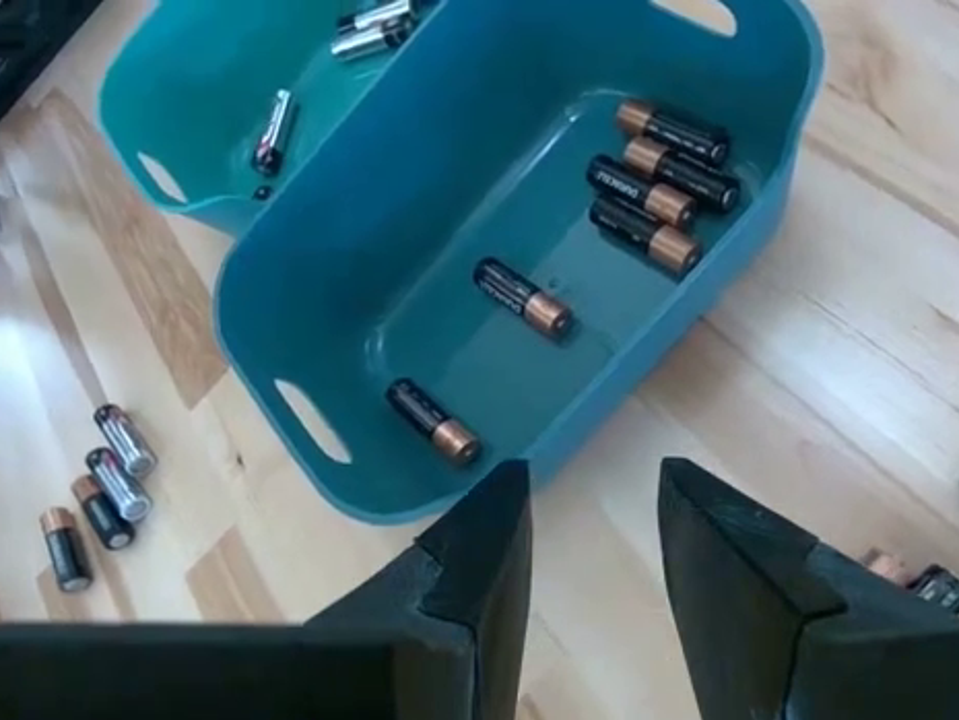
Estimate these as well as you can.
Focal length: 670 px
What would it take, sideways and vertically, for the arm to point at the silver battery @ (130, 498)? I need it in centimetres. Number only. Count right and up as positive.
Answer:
(-21.4, -12.1)
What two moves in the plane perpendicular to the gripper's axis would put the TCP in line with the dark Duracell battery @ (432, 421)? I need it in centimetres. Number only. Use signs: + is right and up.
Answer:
(-5.0, -5.7)
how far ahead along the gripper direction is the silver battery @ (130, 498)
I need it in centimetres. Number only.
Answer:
20.2
